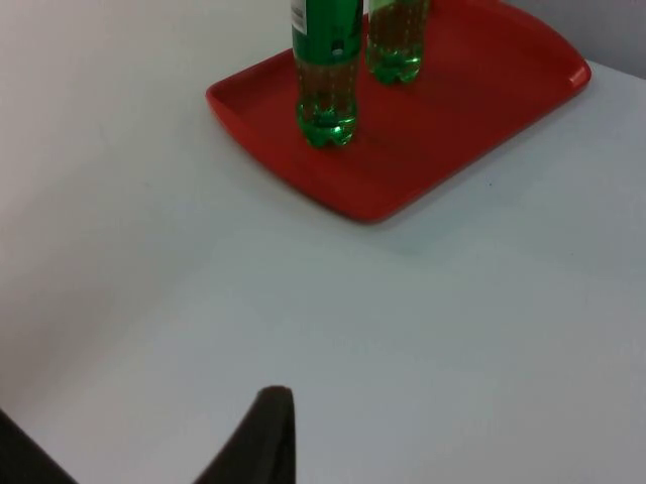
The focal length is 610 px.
farther target (the red tray seen at (454,112), the spot at (461,370)): The red tray seen at (454,112).
the spot at (295,77) depth from viewpoint: 68 cm.
further back: the spot at (377,270) or the spot at (276,176): The spot at (276,176).
the spot at (480,99) camera distance: 65 cm.
the spot at (408,303) distance from lens: 48 cm.
the spot at (143,248) depth value: 52 cm.
